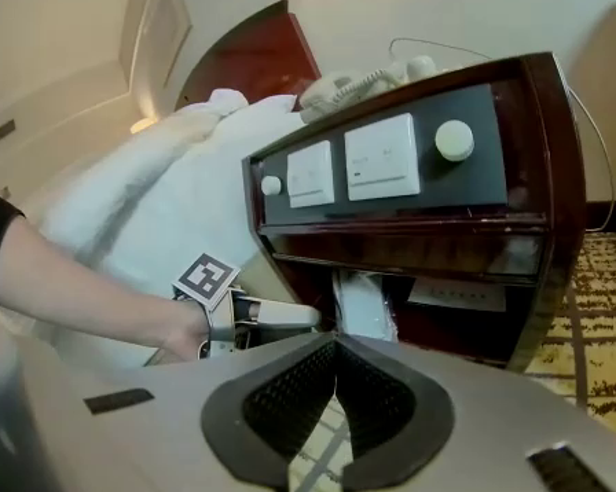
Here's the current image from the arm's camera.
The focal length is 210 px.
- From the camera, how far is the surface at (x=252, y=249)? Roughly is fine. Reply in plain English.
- Relative to the camera, the surface at (x=252, y=249) sits at a depth of 19 inches.
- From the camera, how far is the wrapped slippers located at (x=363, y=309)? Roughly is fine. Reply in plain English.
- Relative to the camera, the wrapped slippers located at (x=363, y=309) sits at a depth of 16 inches.
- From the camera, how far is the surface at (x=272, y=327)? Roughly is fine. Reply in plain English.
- Relative to the camera, the surface at (x=272, y=327) sits at a depth of 11 inches.
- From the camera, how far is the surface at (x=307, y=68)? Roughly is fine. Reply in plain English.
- Relative to the camera, the surface at (x=307, y=68) sits at a depth of 23 inches.
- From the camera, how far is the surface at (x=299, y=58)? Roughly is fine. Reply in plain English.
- Relative to the camera, the surface at (x=299, y=58) sits at a depth of 23 inches.
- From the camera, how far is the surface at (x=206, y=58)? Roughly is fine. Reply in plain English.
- Relative to the camera, the surface at (x=206, y=58) sits at a depth of 32 inches.
